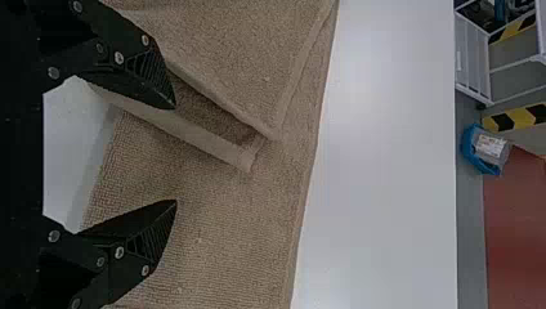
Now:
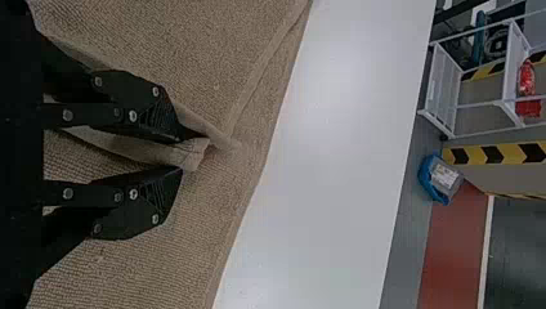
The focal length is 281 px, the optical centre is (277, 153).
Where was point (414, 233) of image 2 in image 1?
[468, 210]
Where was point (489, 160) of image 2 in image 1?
[538, 120]
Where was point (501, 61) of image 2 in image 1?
[530, 13]
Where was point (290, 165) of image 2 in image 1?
[348, 149]
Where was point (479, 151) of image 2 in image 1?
[525, 112]
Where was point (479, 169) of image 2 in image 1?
[528, 132]
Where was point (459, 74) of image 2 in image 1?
[485, 38]
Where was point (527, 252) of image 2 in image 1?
out of view
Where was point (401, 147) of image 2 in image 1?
[446, 116]
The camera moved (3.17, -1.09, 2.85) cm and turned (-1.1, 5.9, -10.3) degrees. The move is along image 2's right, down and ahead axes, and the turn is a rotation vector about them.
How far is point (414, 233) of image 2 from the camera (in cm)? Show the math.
In image 1: (468, 210)
Lens distortion: small
Without the rotation = (468, 210) rotated by (1.1, -5.9, 10.3) degrees = (416, 230)
Parallax in y = 230 − 233 = -3 px, too small to triangulate
Depth ≈ 175.5 cm
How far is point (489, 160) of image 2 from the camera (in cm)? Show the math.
In image 1: (538, 120)
Lens distortion: small
Without the rotation = (538, 120) rotated by (1.1, -5.9, 10.3) degrees = (491, 158)
Parallax in x = 491 − 489 = 2 px, too small to triangulate
Depth ≈ 176.3 cm
